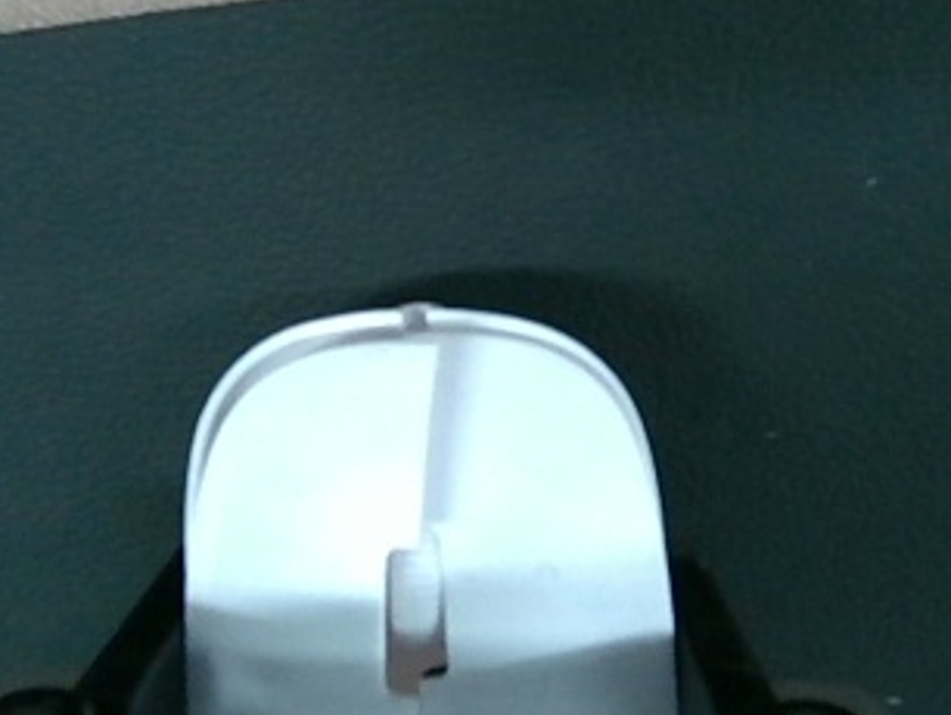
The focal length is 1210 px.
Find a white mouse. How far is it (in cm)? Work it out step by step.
Pixel: (433, 713)
Opposite edges: (188, 618), (672, 618)
Apparent size = 672 - 188 = 484 px
True size ≈ 5.5 cm
Depth = focal length × true size / apparent size = 1210 × 5.5 / 484 = 13.8 cm
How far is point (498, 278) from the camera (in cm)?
16.2
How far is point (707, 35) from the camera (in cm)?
15.6
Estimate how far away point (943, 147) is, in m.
0.158
